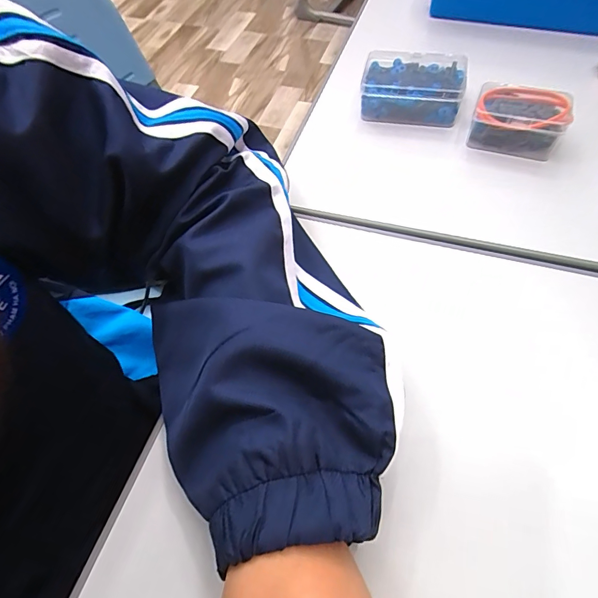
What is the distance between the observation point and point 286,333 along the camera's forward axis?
20.1 cm

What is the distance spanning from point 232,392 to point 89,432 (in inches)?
7.51

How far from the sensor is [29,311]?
0.863 ft

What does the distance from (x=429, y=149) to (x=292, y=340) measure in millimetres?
253

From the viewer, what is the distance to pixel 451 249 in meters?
0.301

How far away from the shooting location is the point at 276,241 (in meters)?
0.248

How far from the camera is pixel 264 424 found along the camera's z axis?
0.610ft

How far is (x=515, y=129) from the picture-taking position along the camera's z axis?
0.330 m

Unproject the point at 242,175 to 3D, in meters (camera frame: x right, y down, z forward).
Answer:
(-0.038, -0.083, 0.264)

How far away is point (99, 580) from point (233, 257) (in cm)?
18.4

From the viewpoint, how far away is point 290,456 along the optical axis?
0.177 m

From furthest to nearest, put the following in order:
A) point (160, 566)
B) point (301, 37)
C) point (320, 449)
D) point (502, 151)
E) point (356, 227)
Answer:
point (301, 37) > point (502, 151) > point (356, 227) > point (160, 566) > point (320, 449)

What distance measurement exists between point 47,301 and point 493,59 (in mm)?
504

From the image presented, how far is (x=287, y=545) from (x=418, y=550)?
0.085m

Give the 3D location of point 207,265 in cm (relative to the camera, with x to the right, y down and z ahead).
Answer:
(-5.4, -2.0, 23.4)

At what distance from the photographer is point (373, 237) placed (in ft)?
1.032

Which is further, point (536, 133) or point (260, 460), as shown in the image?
point (536, 133)

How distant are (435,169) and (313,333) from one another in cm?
25.1

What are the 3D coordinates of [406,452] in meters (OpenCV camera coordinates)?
(0.062, 0.088, 0.227)

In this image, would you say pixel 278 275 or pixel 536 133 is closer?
pixel 278 275

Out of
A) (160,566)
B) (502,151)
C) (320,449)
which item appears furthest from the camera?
(502,151)

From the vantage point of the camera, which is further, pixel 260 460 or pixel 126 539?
pixel 126 539

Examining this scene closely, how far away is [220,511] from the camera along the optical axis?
0.177 meters
